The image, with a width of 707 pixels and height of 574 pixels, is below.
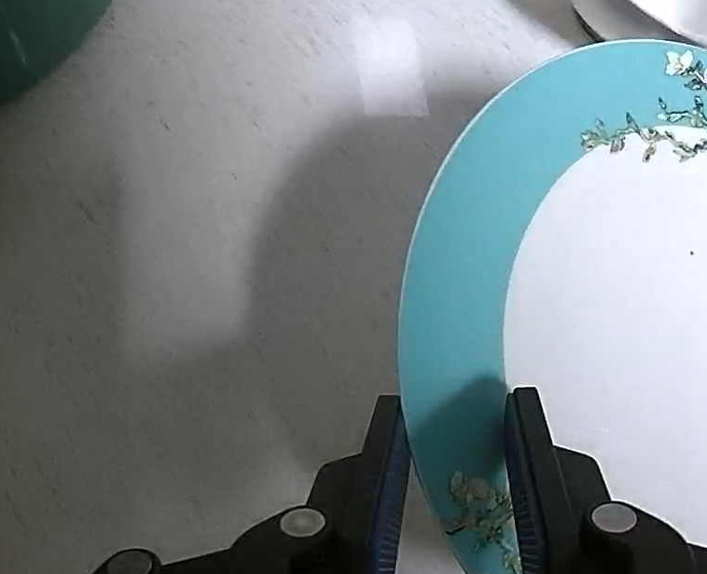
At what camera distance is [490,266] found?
13.6 cm

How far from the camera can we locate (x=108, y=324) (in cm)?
19.5

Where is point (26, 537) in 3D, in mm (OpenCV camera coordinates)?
(-117, 85, 164)

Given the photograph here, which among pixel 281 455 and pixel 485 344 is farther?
pixel 281 455

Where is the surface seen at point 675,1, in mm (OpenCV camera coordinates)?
(192, -179, 284)

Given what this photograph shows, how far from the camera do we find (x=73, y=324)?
0.633 feet

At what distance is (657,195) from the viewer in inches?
5.90

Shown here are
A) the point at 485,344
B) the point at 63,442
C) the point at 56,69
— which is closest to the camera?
the point at 485,344

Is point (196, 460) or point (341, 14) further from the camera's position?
point (341, 14)

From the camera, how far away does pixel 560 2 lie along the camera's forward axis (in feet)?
0.94

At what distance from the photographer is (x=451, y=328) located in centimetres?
12.9

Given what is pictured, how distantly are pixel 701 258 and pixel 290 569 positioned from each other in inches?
5.57

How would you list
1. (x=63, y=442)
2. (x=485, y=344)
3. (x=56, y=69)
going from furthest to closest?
(x=56, y=69), (x=63, y=442), (x=485, y=344)

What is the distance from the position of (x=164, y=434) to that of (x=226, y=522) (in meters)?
0.04

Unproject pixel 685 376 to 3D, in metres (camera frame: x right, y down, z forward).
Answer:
(0.089, 0.025, 0.137)

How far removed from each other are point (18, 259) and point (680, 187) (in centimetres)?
23.3

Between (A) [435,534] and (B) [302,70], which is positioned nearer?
(A) [435,534]

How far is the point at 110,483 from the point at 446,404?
0.407ft

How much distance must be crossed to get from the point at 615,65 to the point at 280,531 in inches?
5.98

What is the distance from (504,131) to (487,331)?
5.1cm

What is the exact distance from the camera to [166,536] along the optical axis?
0.574ft

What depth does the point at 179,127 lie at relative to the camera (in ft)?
0.74

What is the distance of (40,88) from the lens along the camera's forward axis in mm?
224
